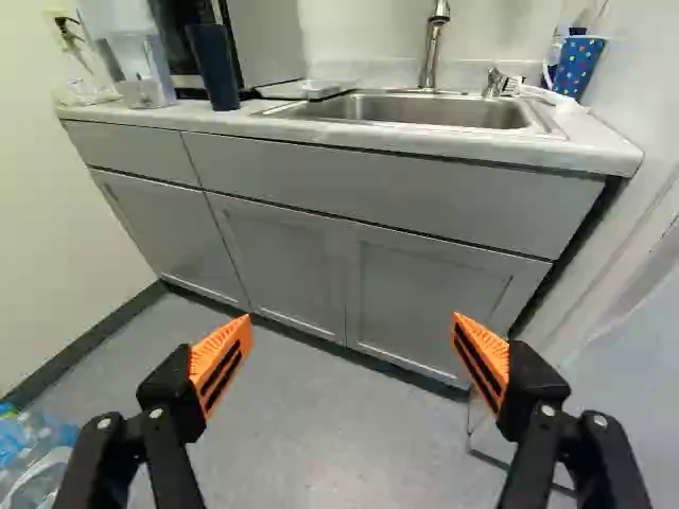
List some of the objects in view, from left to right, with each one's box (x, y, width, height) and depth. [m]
- gray cabinet: [91, 170, 158, 140], 0.948 m
- dark blue tumbler: [186, 23, 54, 88], 0.542 m
- gray cabinet: [207, 193, 138, 151], 0.805 m
- stainless steel sink: [262, 91, 292, 45], 0.780 m
- gray cabinet: [346, 224, 205, 163], 0.681 m
- metal faucet: [418, 0, 32, 90], 0.693 m
- metal faucet: [481, 66, 26, 33], 0.710 m
- blue polka dot mug: [553, 36, 53, 65], 0.573 m

